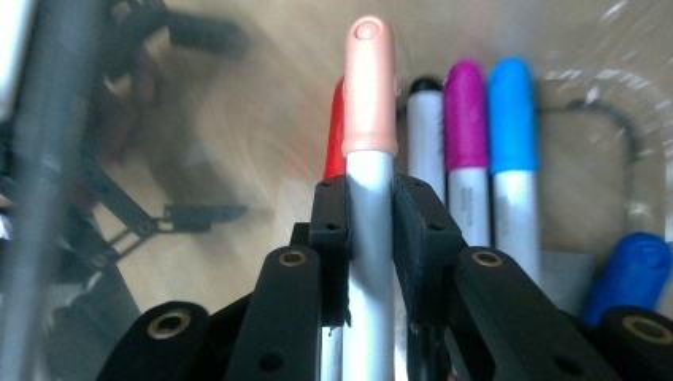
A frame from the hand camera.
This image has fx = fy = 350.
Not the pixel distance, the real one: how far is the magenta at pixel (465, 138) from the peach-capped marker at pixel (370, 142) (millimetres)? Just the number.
60
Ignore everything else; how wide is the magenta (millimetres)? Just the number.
16
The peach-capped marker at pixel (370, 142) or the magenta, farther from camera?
magenta
